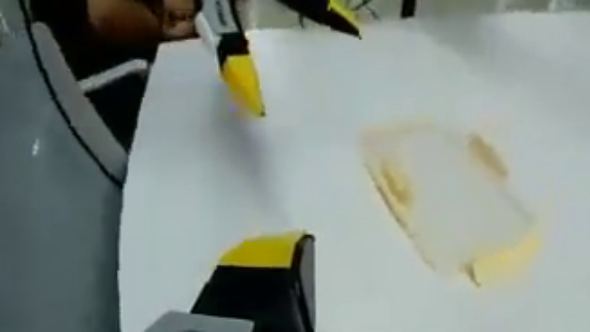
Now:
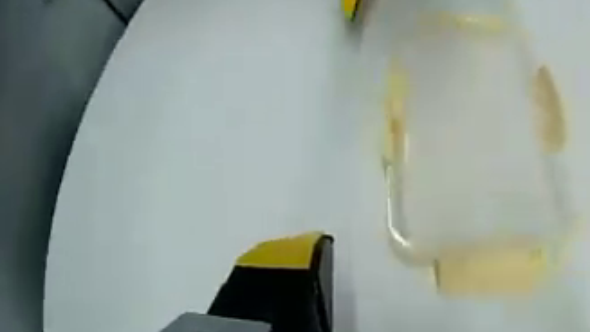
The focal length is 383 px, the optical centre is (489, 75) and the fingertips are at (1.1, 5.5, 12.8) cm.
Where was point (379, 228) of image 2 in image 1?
[412, 266]
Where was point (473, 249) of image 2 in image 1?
[477, 260]
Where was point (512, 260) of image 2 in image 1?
[507, 254]
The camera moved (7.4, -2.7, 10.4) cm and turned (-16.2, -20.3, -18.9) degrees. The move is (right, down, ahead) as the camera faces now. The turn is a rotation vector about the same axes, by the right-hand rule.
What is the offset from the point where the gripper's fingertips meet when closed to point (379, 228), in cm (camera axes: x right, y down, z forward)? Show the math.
Match in image 1: (412, 266)
Lens distortion: large, but it mostly cancels out here
Corrected for the turn = (412, 266) rotated by (16.2, 20.3, 18.9) degrees = (513, 133)
Shift in x = 513 - 379 = 134 px
Pixels from centre = 513 - 489 = 24 px
Depth = (focal length * move right - pixels from centre * move ahead) / shift = (383 * 7.4 - 24 * 10.4) / 134 = (2834.2 - 249.6) / 134 = 2584.6 / 134 = 19.3 cm
Right of the camera: about -6.0 cm
Down from the camera: about 8.4 cm
Offset = (right, down, depth) - fingertips = (-6.0, 8.4, 19.3) - (1.1, 5.5, 12.8) = (-7.1, 2.9, 6.5) cm
Between the fingers? no
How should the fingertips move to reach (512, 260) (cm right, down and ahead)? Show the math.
Match in image 1: (507, 254)
Lens distortion: large, but it mostly cancels out here
Corrected for the turn = (507, 254) rotated by (16.2, 20.3, 18.9) degrees = (600, 160)
Shift in y = 160 - 260 = -100 px
Pixels from centre = 160 - 75 = 85 px
Depth = (focal length * move down - pixels from centre * move ahead) / shift = (383 * (-2.7) - 85 * 10.4) / (-100) = (-1034.1 - 884) / (-100) = -1918.1 / (-100) = 19.2 cm
Right of the camera: about 1.3 cm
Down from the camera: about 10.2 cm
Offset = (right, down, depth) - fingertips = (1.3, 10.2, 19.2) - (1.1, 5.5, 12.8) = (0.2, 4.7, 6.4) cm
Between the fingers? no
